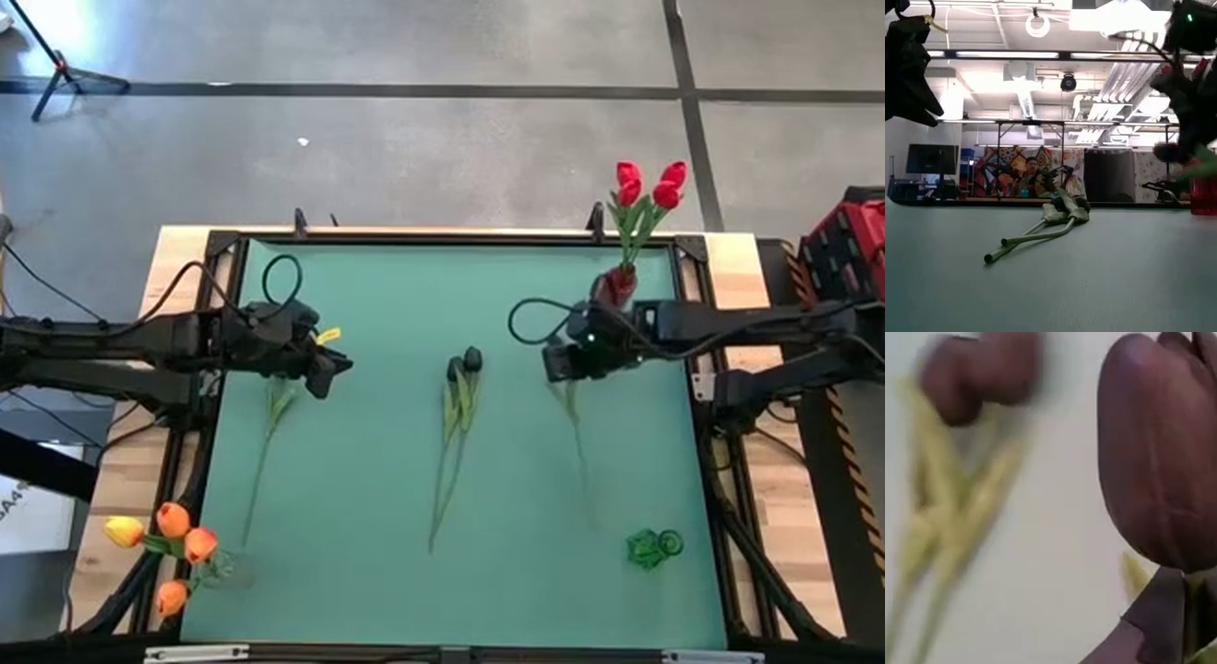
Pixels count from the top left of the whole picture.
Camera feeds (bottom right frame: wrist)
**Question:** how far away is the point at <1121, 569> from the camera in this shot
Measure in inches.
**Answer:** Approx. 8.1 inches

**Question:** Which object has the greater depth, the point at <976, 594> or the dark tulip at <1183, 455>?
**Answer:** The point at <976, 594>

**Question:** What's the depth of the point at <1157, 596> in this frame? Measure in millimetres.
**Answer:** Approx. 81 millimetres

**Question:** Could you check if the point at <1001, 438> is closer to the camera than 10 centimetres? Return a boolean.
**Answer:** False

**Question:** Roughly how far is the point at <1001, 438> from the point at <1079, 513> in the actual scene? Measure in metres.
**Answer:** Approx. 0.062 metres

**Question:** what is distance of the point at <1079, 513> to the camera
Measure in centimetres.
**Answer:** Approx. 22.0 centimetres

